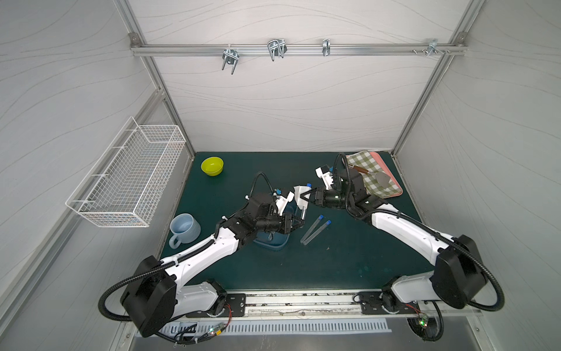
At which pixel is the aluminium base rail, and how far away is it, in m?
(278, 304), 0.765 m
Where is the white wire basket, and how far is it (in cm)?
(127, 184), 70.0 cm
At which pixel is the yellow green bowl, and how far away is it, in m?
(213, 166), 1.140 m
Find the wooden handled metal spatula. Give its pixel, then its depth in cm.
(384, 178), 110.4 cm
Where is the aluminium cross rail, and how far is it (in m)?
(136, 49), 0.785 m
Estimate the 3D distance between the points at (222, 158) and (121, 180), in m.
0.504
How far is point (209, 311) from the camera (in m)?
0.635
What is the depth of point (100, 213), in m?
0.614
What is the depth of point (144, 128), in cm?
78.0
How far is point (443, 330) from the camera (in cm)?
70.1
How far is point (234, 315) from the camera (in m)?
0.729
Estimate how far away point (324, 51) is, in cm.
79.4
